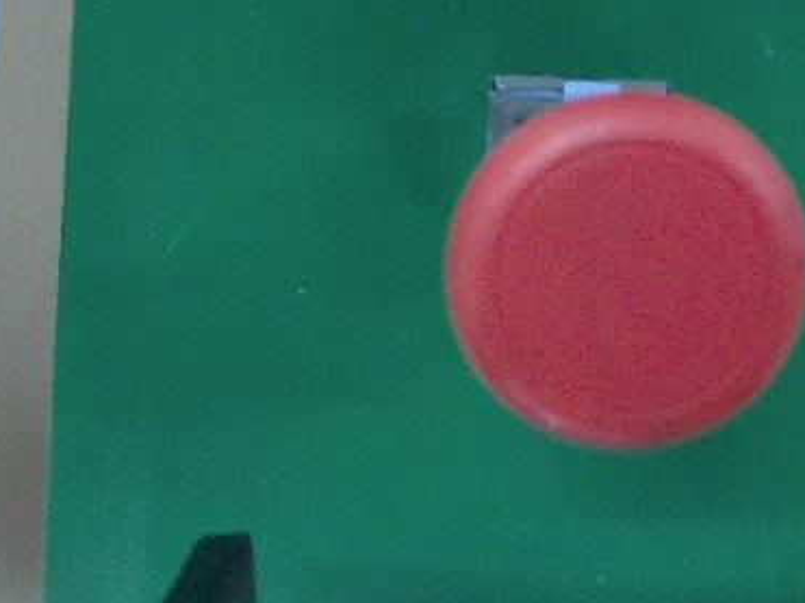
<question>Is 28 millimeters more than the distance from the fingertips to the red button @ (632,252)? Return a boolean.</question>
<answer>false</answer>
